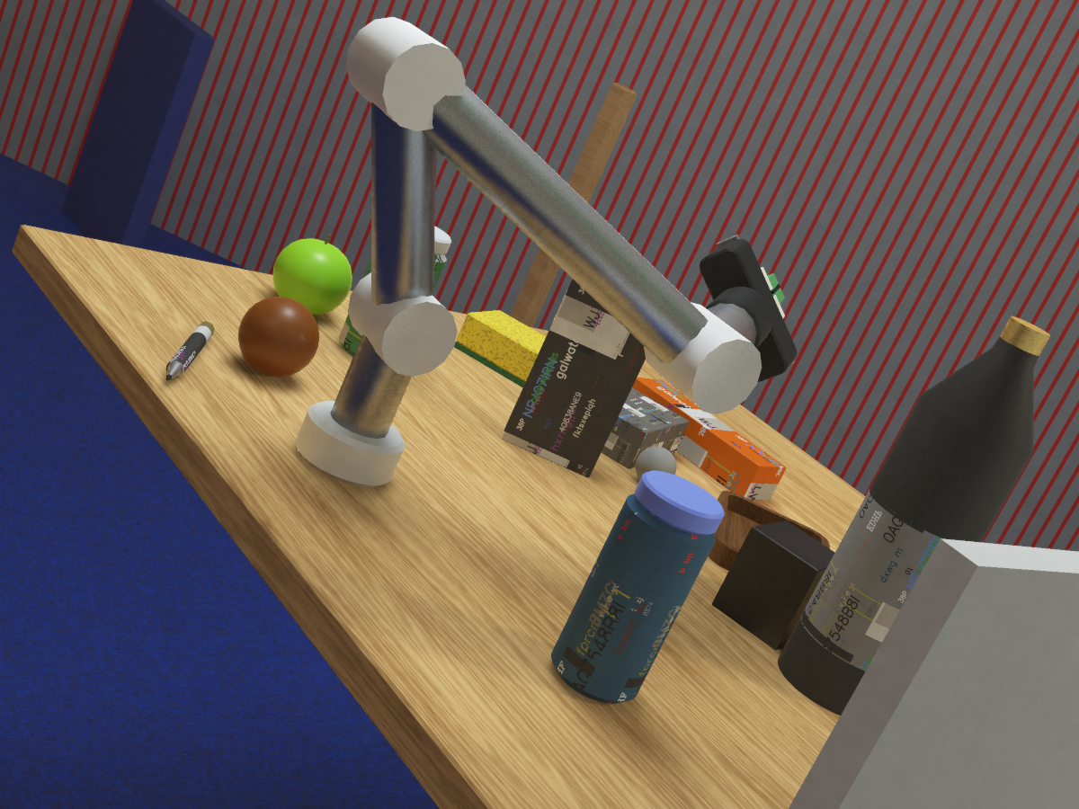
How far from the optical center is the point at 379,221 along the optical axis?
1.032 m

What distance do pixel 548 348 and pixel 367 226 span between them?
2.680 metres

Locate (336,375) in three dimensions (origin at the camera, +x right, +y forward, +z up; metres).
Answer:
(-0.180, 1.301, 0.026)

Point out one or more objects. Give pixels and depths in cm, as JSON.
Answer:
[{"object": "ball", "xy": [655, 461], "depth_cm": 136.0}, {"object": "jar", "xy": [637, 587], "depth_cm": 91.2}]

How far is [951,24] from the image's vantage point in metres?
3.565

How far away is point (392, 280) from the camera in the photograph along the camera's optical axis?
1049 millimetres

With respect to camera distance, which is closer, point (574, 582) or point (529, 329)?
point (574, 582)

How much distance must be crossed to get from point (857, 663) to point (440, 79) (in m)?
0.511

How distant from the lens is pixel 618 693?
0.937 m

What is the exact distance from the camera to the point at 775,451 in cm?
168.6

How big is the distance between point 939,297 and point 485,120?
9.616 ft

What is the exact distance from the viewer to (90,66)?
391.1 centimetres

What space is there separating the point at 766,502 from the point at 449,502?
460 millimetres

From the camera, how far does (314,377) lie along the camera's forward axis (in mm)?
1273

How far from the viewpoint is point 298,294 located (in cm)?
139.0

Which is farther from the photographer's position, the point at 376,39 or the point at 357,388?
the point at 357,388

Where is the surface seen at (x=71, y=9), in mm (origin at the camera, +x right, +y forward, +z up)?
(-1236, 3881, 1044)

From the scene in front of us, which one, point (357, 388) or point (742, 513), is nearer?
point (357, 388)
